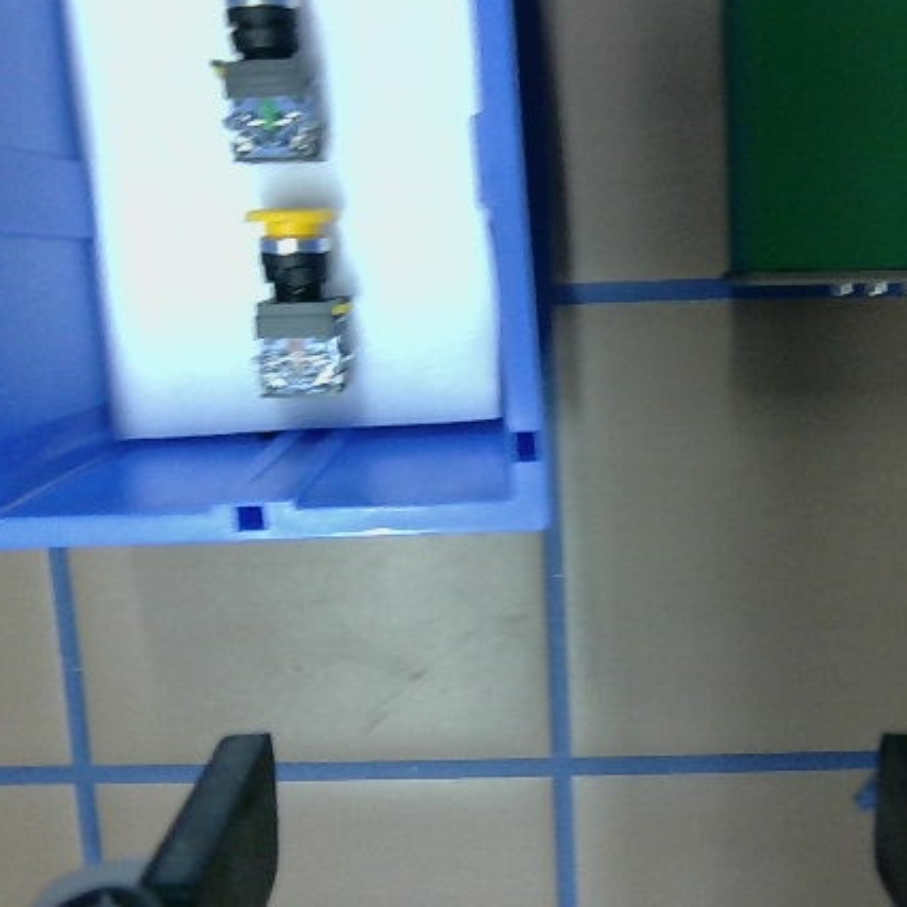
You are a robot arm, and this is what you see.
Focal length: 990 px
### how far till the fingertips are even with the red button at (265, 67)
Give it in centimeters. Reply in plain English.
The remaining forward travel before the fingers are even with the red button at (265, 67) is 24.4 centimeters.

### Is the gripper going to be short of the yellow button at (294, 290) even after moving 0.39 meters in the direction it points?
No.

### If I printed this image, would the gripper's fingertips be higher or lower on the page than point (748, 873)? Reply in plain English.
The gripper's fingertips are higher in the image.

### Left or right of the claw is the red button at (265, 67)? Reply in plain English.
With respect to the fingers, the red button at (265, 67) is located on the left.

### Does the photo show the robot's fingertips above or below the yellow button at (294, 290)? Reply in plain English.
The robot's fingertips appear below the yellow button at (294, 290) in the photo.

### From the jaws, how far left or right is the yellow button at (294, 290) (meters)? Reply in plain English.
The sideways correction needed to align the end effector with the yellow button at (294, 290) is 0.102 meters to the left.

